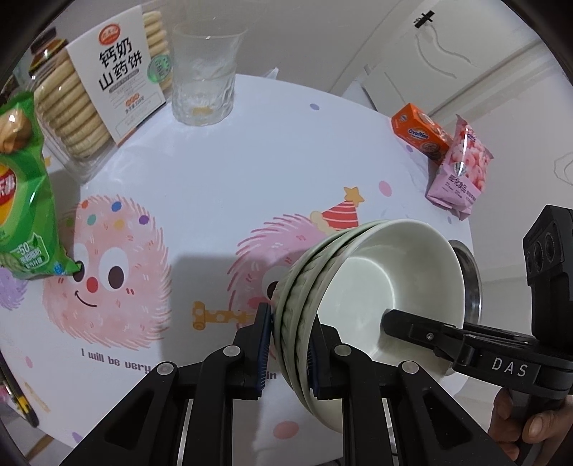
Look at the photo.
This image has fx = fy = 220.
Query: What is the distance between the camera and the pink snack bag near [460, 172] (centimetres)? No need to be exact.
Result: 26 centimetres from the camera.
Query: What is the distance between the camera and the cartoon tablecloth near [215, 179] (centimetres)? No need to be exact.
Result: 21 centimetres from the camera.
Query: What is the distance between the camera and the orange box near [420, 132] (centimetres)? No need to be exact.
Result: 29 centimetres from the camera.
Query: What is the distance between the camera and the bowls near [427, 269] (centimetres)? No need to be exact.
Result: 12 centimetres from the camera.
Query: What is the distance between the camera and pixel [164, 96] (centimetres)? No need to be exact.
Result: 19 centimetres from the camera.
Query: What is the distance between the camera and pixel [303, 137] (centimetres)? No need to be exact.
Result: 25 centimetres from the camera.
